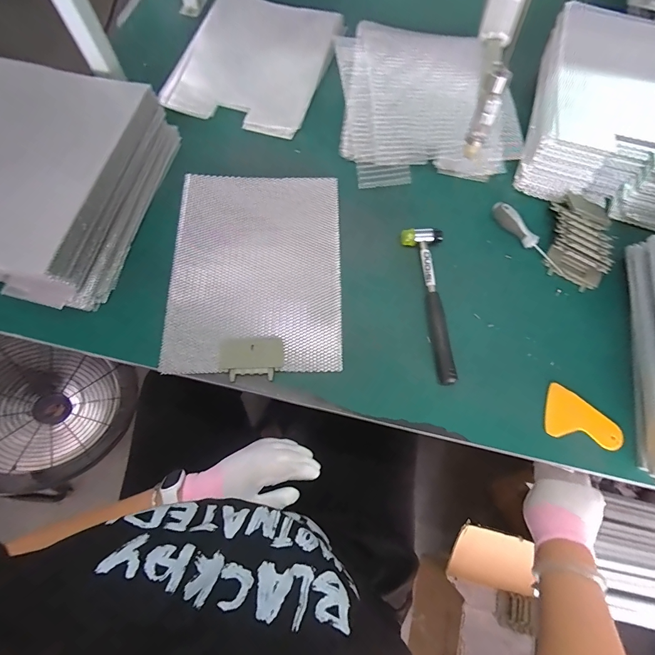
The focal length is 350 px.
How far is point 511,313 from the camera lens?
52.6 centimetres

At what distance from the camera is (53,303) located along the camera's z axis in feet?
1.568

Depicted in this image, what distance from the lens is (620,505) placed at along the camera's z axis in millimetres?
604

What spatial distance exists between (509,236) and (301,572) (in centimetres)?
54.5

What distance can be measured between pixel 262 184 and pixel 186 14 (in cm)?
44.0

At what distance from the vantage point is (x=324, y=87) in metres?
0.621

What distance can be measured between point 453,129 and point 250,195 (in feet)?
1.175

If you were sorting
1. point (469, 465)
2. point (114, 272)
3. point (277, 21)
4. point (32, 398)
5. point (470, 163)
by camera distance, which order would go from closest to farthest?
point (114, 272) < point (470, 163) < point (277, 21) < point (32, 398) < point (469, 465)

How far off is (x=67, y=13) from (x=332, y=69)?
0.391 meters

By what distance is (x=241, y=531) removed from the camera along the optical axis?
316 millimetres

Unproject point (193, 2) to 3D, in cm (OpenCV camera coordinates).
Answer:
(-26.5, -64.0, 69.4)

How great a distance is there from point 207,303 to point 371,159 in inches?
13.85

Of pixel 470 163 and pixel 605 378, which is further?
pixel 470 163

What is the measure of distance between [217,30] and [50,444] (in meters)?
1.053

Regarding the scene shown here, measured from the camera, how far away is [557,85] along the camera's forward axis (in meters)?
0.558

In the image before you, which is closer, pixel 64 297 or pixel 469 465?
pixel 64 297

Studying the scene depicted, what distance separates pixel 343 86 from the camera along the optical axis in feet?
1.996

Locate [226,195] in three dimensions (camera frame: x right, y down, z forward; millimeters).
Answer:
(-160, -208, 555)

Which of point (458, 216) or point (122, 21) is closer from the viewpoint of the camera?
point (458, 216)

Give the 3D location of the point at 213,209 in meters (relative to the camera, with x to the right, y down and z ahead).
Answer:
(-0.177, -0.182, 0.544)

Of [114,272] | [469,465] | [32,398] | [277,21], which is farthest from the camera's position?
[469,465]

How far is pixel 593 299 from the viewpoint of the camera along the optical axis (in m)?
0.536

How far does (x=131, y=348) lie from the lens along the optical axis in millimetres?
779
